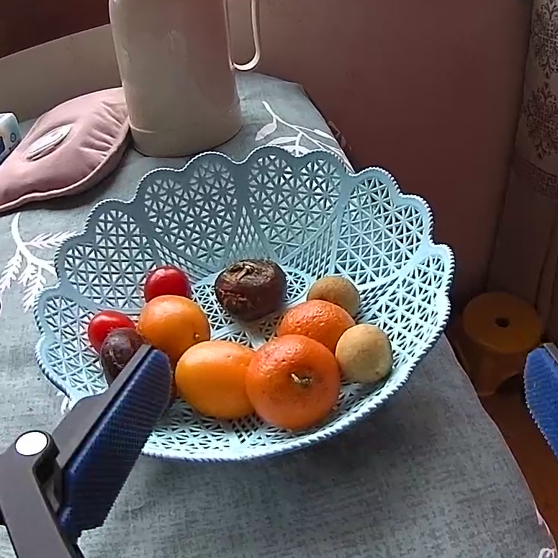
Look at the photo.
[request] Edge to edge, how wide is the tan round fruit at x=362, y=350? Don't use digits.
[reply] Two centimetres.
[request] In this picture, how far from the camera is the tan round fruit at x=362, y=350? Don't use digits.
[reply] Eighteen centimetres.
[request] Can you tell how far the light blue lattice basket at x=306, y=213 is from the camera? Don't use digits.
[reply] Twenty-nine centimetres.
